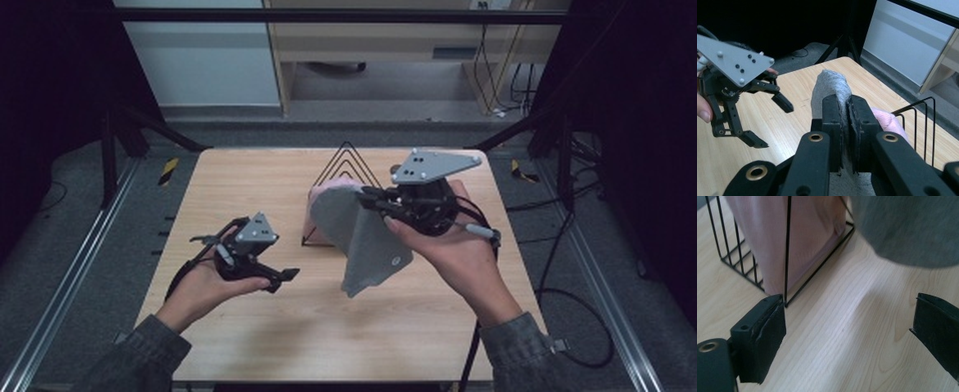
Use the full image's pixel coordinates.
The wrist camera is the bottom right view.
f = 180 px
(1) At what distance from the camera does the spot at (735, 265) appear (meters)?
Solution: 0.305 meters
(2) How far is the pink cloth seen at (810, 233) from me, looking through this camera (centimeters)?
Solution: 22.3 centimeters
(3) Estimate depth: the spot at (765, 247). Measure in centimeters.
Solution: 18.0 centimeters
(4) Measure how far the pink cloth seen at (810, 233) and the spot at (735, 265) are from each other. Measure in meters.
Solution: 0.161 meters
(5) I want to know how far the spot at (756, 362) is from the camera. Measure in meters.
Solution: 0.070 meters
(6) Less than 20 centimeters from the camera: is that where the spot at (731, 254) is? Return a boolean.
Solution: false
